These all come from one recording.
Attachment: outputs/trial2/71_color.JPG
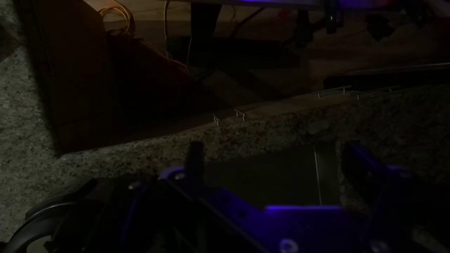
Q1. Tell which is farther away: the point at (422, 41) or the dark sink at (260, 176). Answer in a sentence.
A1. When the point at (422, 41) and the dark sink at (260, 176) are compared by camera distance, the farther is the point at (422, 41).

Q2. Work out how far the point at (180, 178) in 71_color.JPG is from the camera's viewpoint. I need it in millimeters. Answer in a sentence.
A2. The point at (180, 178) in 71_color.JPG appears at a camera distance of 114 millimetres.

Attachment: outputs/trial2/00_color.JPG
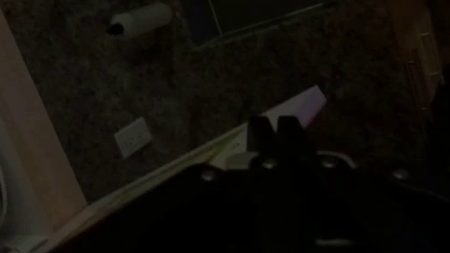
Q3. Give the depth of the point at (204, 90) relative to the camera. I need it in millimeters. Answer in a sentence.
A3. Along the camera's viewing axis, the point at (204, 90) is 1174 millimetres out.

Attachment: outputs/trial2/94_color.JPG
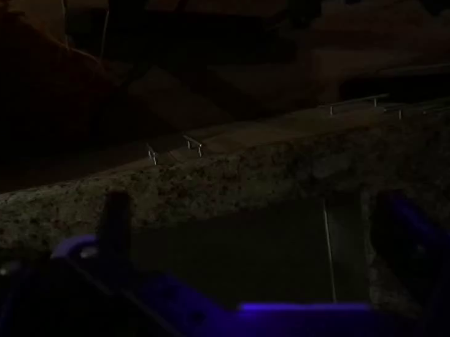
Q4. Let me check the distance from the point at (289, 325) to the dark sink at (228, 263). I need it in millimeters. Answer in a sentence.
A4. Going straight from the point at (289, 325) to the dark sink at (228, 263) covers 778 millimetres.

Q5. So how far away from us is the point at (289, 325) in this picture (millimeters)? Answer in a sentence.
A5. The distance from the camera to the point at (289, 325) is 94 millimetres.

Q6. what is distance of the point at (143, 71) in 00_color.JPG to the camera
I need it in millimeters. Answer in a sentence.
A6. As far as I can tell, the point at (143, 71) in 00_color.JPG is 1125 millimetres from the camera.

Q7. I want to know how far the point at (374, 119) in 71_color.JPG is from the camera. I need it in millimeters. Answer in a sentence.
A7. From where the picture was taken, the point at (374, 119) in 71_color.JPG is about 714 millimetres away.

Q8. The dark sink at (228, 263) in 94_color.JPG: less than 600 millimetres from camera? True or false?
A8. False

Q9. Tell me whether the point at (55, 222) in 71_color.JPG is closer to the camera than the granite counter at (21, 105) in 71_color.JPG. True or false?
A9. True

